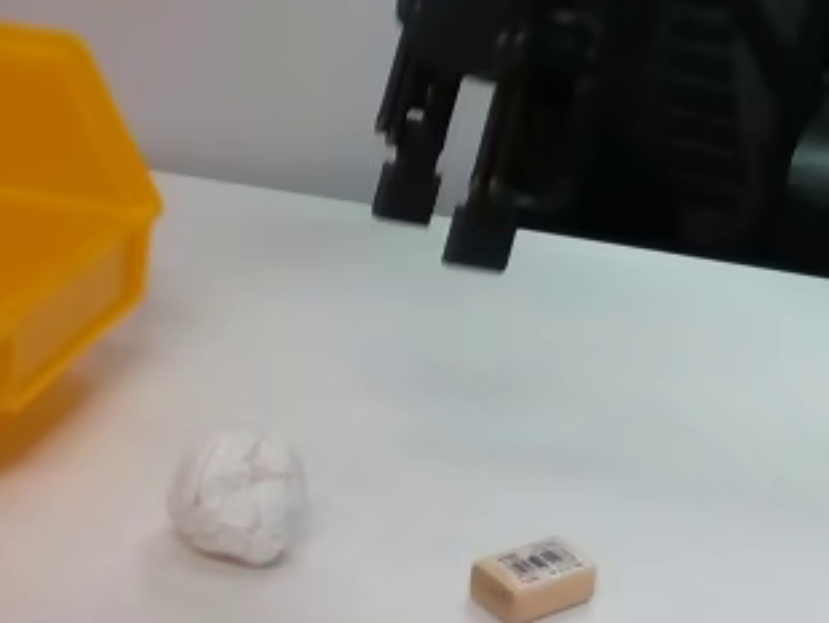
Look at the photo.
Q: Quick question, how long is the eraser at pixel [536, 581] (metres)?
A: 0.036 metres
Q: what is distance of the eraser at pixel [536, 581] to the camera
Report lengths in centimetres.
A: 47.5 centimetres
